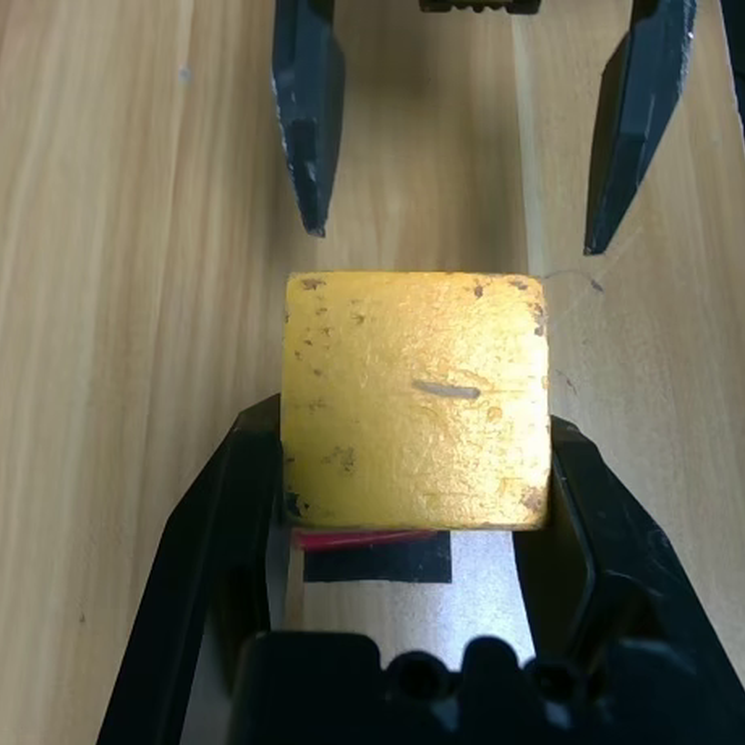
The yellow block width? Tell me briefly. Around 0.042 m, I'd say.
